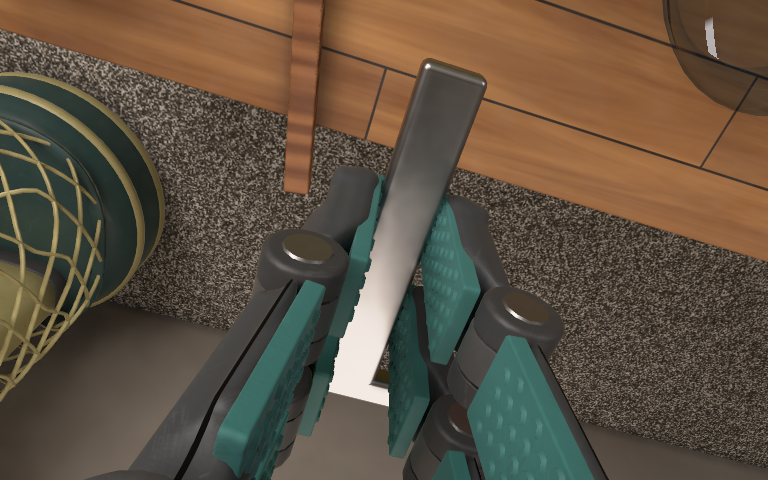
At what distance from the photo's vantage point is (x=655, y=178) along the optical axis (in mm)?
508

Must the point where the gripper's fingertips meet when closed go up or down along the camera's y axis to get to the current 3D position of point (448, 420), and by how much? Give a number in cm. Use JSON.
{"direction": "down", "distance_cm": 2.3}

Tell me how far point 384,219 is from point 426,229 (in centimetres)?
1.1

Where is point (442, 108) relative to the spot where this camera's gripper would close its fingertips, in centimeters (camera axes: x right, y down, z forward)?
(1.4, -4.5, -1.3)

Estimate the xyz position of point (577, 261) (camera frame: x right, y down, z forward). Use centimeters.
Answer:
(50.9, 5.7, 137.7)

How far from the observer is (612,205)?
20.59 inches

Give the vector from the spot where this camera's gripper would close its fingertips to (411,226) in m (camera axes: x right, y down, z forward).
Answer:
(0.007, -0.018, 0.001)

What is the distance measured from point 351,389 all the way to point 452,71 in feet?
0.327

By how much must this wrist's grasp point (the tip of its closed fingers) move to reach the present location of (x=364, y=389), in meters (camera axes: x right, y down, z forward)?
(-0.006, 0.032, 0.028)

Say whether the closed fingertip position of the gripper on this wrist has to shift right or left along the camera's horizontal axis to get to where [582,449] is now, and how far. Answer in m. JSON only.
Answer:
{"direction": "right", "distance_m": 0.027}

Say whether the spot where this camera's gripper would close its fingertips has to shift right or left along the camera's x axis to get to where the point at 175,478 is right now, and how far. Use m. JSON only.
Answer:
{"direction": "left", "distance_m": 0.023}

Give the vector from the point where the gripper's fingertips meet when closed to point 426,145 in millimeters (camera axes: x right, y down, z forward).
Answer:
(10, -37, -9)

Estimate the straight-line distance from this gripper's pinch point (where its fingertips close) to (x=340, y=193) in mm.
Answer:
31

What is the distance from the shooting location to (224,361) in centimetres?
7.1

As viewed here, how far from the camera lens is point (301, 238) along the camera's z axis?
0.095 metres

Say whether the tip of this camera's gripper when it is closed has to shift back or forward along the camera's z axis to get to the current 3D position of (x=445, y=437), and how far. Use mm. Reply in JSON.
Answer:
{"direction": "back", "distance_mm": 30}

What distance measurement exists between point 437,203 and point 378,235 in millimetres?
18

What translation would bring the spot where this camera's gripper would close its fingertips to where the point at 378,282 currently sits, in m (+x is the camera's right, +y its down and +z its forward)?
(-0.002, -0.002, 0.010)

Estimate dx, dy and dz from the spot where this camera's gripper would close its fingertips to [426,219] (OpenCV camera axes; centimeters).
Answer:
(1.1, -2.0, 0.0)

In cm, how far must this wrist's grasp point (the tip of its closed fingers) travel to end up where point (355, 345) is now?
2.8
